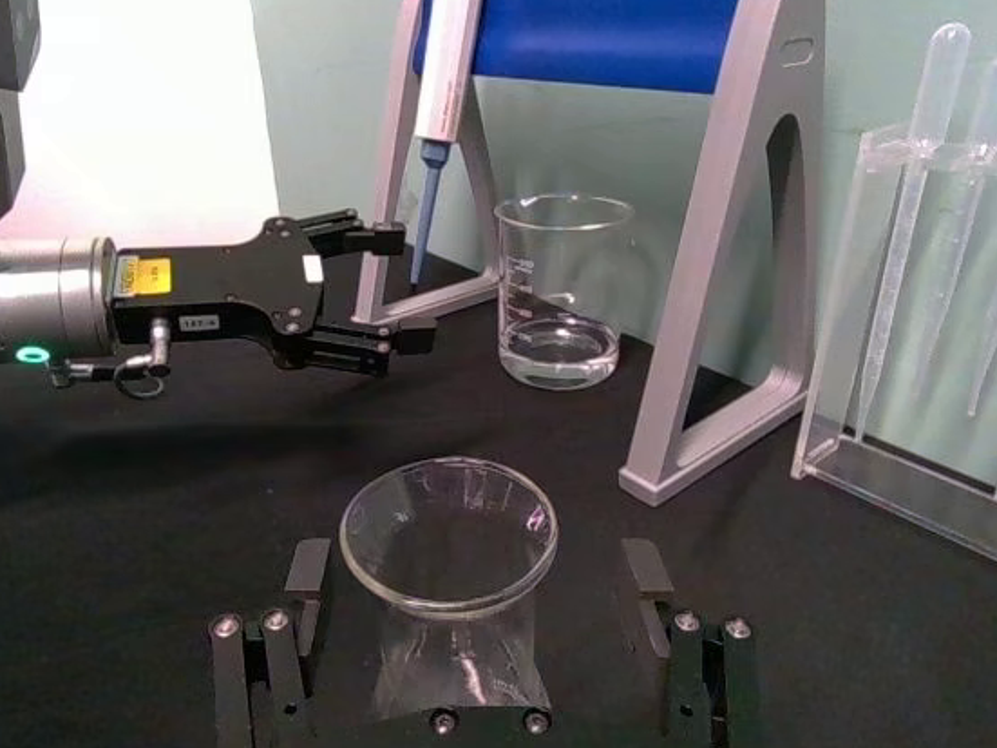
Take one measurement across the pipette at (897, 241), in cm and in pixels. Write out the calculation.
Real span ~ 19.0 cm
Endpoints: (857, 401), (954, 24)
Span in the image = sqrt((954 - 857)**2 + (401 - 24)**2) = 389 px
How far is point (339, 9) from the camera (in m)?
0.788
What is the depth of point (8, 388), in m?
0.518
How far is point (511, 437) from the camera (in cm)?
43.9
